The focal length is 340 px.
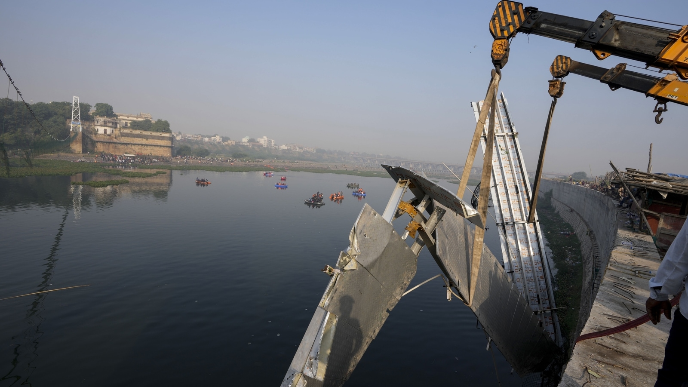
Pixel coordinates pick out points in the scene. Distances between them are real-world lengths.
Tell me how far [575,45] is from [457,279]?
565cm

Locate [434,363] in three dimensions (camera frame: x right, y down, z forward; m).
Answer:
(3.11, 5.81, 11.66)

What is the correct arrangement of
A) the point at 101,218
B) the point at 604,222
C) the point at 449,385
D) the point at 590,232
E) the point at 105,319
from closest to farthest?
1. the point at 449,385
2. the point at 105,319
3. the point at 604,222
4. the point at 590,232
5. the point at 101,218

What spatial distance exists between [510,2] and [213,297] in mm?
15003

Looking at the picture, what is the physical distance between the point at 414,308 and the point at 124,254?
16.7m

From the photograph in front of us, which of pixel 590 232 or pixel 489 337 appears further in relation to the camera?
pixel 590 232

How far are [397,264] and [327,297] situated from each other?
3.75 ft

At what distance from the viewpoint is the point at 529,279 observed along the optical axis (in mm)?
10711

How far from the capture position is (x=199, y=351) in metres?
11.2

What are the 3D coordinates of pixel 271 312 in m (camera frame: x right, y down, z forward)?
(-3.02, 5.00, 14.29)

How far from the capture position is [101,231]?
2430cm

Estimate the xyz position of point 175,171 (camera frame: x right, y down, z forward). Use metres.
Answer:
(-37.40, -4.81, 75.50)

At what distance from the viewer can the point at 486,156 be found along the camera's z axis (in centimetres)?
551

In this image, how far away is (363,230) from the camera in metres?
3.95

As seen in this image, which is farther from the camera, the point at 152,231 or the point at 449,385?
the point at 152,231

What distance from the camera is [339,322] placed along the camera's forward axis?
12.6 ft

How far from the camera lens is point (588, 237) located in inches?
848

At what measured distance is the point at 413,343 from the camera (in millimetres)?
12828

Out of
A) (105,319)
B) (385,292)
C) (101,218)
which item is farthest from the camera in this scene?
(101,218)

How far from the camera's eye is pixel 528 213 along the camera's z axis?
444 inches

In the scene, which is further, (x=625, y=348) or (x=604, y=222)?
(x=604, y=222)

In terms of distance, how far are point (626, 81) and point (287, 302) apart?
14.1m

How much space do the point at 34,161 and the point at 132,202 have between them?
40.4 meters
